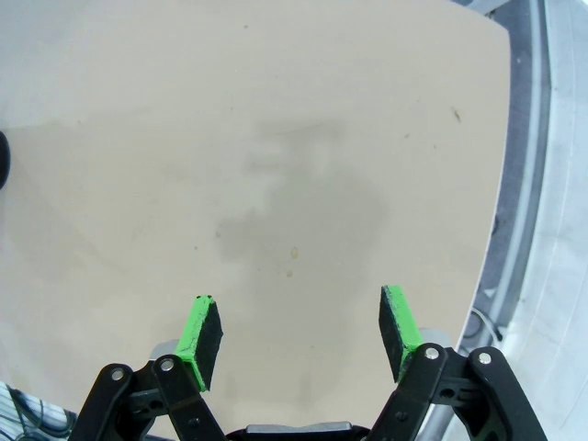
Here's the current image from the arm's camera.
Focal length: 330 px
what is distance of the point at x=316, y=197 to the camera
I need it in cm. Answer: 31.8
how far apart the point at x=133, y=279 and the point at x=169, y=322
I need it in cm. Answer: 6.0
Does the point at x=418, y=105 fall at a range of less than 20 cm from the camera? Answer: no
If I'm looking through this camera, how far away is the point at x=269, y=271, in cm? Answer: 32.7
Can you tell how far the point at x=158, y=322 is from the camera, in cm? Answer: 32.8
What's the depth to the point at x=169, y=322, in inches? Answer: 13.0
